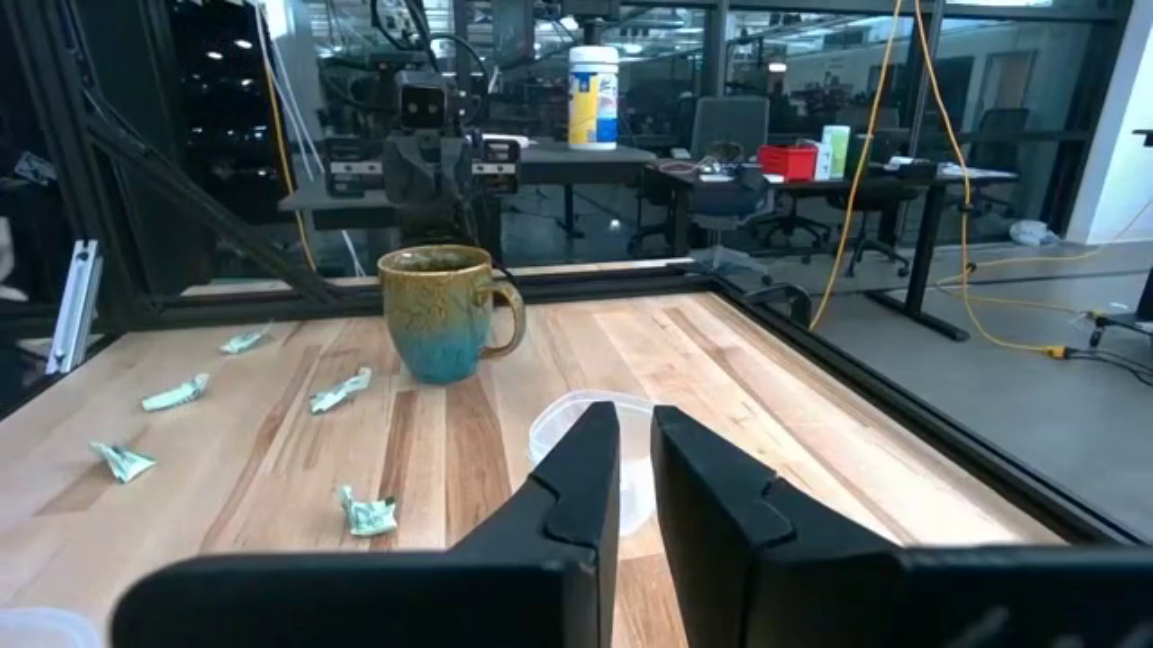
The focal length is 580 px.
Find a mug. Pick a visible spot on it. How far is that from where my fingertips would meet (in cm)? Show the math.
Where the fingertips would meet: pixel (642, 426), depth ~ 10.9 cm
Mug: pixel (438, 285), depth ~ 49.0 cm
Forward = object depth - fingertip depth = 49.0 - 10.9 = 38.1 cm
Right of the fingertips ~ -13.5 cm
Down from the fingertips ~ -5.4 cm
Straight-line distance = sqrt(forward**2 + right**2 + down**2) = sqrt(38.1**2 + (-13.5)**2 + (-5.4)**2) = 40.8 cm
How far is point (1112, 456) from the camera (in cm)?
190.3
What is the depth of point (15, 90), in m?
0.68
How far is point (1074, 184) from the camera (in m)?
4.09
